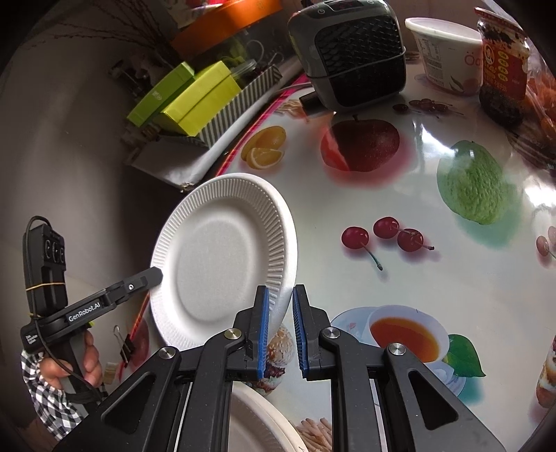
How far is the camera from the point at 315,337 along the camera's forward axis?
0.077 metres

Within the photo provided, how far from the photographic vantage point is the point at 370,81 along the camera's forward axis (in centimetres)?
16.2

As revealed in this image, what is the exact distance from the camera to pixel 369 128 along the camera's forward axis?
0.188 m

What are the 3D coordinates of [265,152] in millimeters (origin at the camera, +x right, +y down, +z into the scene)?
(-14, -101, 245)

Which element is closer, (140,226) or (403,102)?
(403,102)

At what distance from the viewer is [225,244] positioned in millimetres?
175

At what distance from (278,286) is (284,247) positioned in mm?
25

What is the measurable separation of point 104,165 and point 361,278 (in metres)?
1.026

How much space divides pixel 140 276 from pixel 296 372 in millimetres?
167

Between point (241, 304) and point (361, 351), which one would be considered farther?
point (241, 304)

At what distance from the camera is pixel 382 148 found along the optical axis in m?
0.172

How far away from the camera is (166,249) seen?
20.7cm

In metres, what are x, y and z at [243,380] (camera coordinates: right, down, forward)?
(-0.012, 0.052, 0.064)

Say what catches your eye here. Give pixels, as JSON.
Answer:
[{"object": "white tub", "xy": [448, 52]}, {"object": "dark heater", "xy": [354, 52]}, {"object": "red-labelled jar", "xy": [504, 70]}]

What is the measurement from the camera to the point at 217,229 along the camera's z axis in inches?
7.34

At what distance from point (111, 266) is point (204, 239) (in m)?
1.008

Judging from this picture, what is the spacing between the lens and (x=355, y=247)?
0.491ft
